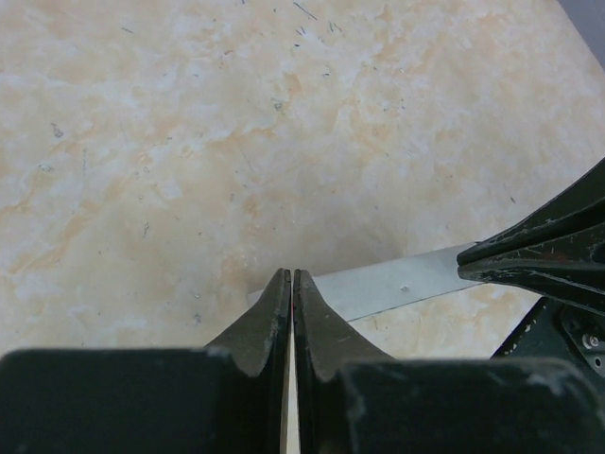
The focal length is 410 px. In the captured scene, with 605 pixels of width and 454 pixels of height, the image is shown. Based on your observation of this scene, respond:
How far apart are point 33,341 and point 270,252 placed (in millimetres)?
149

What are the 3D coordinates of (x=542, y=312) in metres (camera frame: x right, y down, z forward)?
(0.217, 0.078, 0.373)

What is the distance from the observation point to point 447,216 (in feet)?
1.18

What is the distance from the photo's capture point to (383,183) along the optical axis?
1.112 feet

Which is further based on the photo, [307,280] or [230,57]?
[230,57]

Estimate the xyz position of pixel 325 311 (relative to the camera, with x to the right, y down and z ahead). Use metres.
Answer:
(0.006, 0.021, 0.103)

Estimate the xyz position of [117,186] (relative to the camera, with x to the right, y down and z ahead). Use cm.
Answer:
(-11.7, -2.5, 25.4)

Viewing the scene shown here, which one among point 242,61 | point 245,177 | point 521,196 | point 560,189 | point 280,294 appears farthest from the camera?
point 560,189

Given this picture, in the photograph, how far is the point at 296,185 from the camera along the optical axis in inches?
12.03

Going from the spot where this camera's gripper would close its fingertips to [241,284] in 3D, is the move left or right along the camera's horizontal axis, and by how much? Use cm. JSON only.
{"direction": "left", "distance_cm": 3.7}

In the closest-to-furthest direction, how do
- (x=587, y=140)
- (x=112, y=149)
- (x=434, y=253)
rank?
(x=434, y=253), (x=112, y=149), (x=587, y=140)

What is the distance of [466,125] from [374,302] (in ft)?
0.86

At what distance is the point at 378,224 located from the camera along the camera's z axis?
0.33 meters

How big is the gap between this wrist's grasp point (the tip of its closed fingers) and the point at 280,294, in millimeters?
33

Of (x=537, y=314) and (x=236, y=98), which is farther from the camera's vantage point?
(x=537, y=314)

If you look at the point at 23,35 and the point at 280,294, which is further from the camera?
the point at 23,35

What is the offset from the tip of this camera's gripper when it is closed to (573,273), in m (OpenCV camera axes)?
(0.125, 0.002, 0.036)

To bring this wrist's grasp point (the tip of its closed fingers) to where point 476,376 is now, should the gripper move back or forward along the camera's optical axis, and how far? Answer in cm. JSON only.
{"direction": "back", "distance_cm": 11.7}

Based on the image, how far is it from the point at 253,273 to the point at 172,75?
153mm

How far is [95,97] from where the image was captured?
262 mm

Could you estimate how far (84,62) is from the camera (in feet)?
0.87

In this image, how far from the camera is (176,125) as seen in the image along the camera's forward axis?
0.919 ft

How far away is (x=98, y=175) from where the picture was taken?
0.25 m

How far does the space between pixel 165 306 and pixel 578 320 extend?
0.36 m

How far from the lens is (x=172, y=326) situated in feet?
0.81

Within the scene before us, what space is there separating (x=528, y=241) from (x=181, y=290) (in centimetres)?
19.4

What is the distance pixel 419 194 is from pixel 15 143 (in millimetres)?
295
